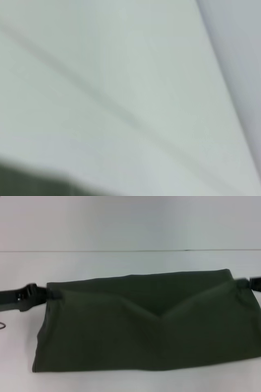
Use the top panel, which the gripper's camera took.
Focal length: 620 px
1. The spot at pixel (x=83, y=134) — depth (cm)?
approx. 49.1 cm
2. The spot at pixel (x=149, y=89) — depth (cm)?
approx. 69.5 cm
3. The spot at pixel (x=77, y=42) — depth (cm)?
approx. 56.0 cm
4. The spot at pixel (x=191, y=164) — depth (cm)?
approx. 72.3 cm
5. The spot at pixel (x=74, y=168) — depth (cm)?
approx. 45.2 cm
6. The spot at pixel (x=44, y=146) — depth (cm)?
approx. 42.4 cm
